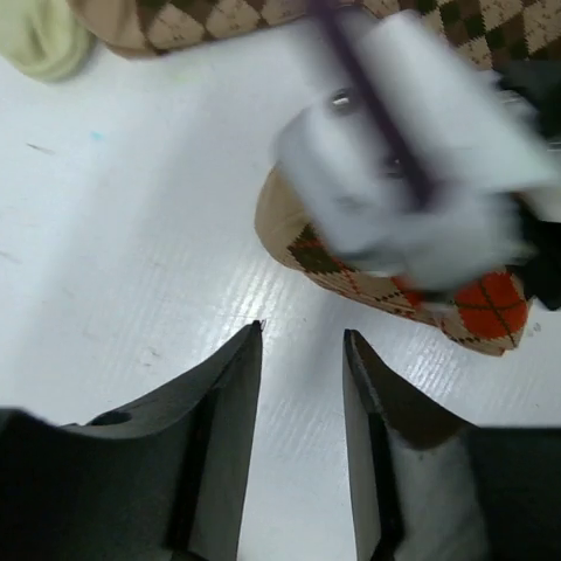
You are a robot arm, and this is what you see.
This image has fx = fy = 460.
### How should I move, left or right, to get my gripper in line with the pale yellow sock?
left

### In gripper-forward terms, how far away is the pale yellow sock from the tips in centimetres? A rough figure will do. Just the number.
17

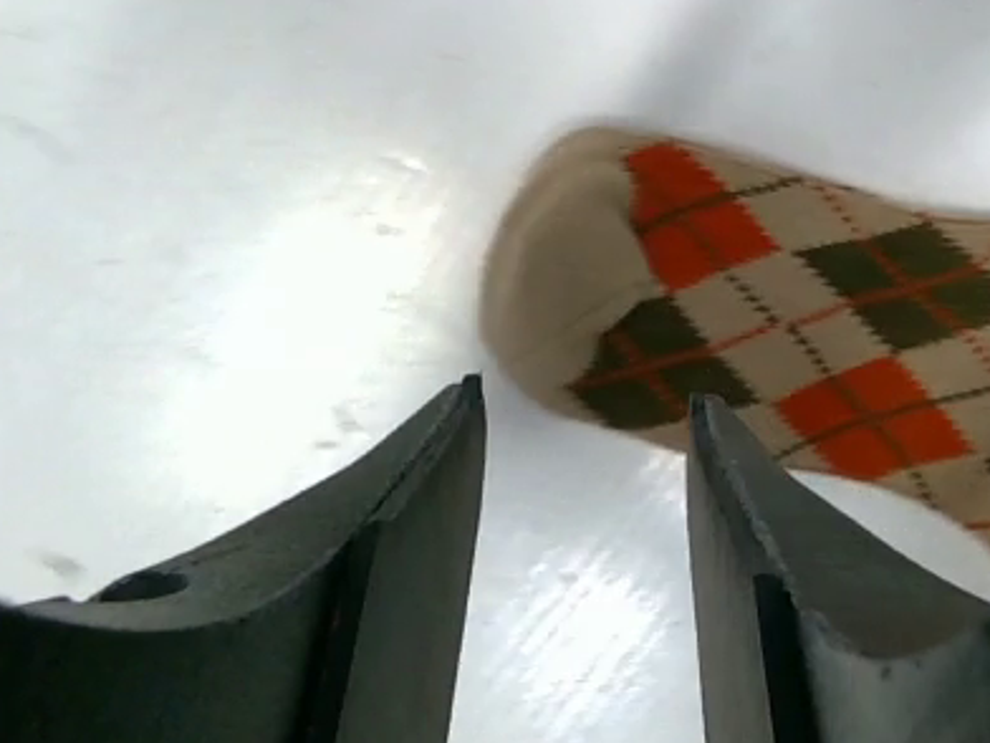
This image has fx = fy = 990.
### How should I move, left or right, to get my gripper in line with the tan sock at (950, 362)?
right

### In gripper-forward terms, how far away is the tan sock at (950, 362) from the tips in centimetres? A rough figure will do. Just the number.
7

